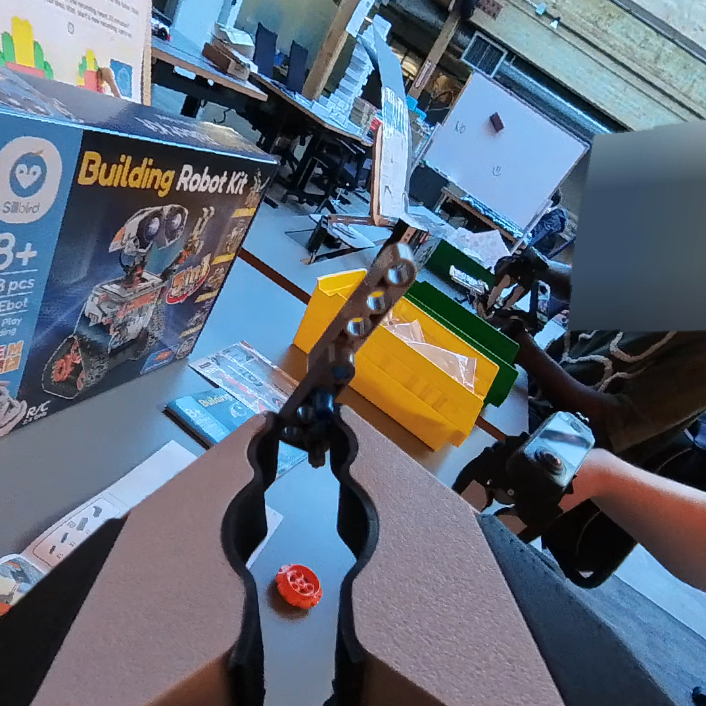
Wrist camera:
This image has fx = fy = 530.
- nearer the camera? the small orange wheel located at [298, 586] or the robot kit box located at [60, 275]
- the robot kit box
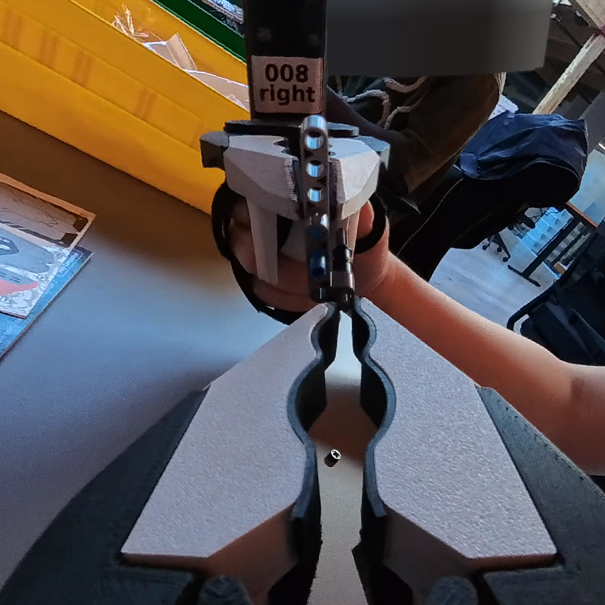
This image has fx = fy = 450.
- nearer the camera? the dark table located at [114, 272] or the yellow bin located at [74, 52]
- the dark table
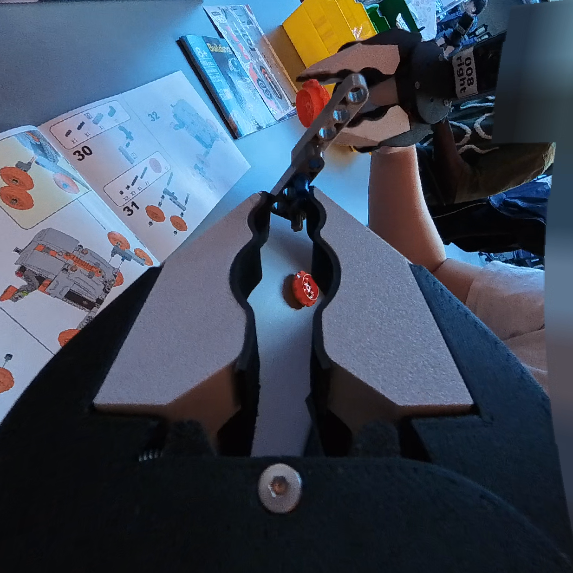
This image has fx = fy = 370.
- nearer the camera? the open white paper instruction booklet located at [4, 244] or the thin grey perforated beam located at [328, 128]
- the thin grey perforated beam
